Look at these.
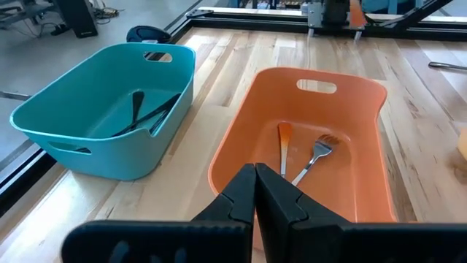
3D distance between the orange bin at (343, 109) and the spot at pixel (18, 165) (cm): 39.3
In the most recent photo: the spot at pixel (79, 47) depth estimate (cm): 274.7
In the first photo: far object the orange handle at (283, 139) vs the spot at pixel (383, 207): orange handle at (283, 139)
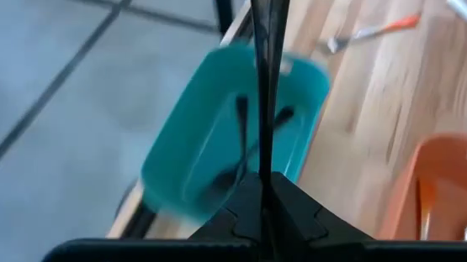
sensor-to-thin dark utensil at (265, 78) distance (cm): 8.9
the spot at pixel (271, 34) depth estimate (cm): 8.6
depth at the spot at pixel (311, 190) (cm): 30.9
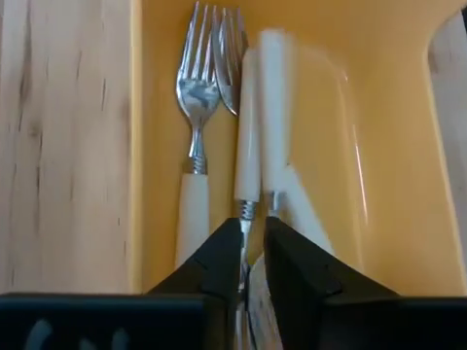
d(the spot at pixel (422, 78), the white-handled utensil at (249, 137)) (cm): 9.6
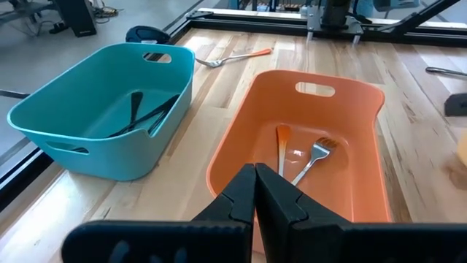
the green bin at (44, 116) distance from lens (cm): 26.8
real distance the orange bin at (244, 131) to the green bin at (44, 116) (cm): 23.1
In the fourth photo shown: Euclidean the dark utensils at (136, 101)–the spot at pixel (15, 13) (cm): 406.6
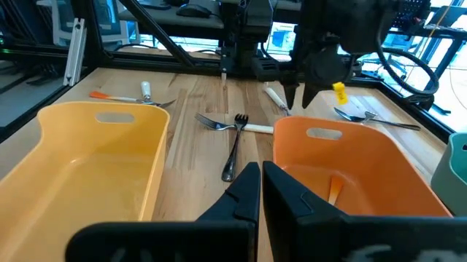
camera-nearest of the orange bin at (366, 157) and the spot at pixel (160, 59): orange bin at (366, 157)
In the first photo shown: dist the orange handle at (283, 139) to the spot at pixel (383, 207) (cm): 13.6
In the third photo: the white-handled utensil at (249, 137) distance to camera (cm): 16.0
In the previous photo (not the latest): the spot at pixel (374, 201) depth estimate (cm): 20.6
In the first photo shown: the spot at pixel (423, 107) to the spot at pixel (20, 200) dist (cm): 54.3
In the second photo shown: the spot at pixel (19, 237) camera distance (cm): 122.8
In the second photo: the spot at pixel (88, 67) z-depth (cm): 165.6
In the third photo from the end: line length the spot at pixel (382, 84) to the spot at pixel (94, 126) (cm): 16.2
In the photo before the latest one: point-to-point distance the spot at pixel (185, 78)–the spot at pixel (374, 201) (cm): 29.7
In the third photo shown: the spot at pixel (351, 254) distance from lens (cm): 17.9
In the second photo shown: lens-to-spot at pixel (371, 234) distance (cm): 28.0
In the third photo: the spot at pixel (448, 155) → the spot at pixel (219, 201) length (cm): 17.3
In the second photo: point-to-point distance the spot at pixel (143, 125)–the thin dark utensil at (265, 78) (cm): 142.4
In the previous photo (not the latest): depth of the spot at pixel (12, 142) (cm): 165.6
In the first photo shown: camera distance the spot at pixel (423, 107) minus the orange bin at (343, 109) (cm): 6.3
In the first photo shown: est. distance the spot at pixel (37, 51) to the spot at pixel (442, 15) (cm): 357.5
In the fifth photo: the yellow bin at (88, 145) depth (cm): 30.7
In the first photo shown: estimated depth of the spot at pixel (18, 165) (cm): 27.0
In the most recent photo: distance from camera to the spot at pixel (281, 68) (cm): 38.8
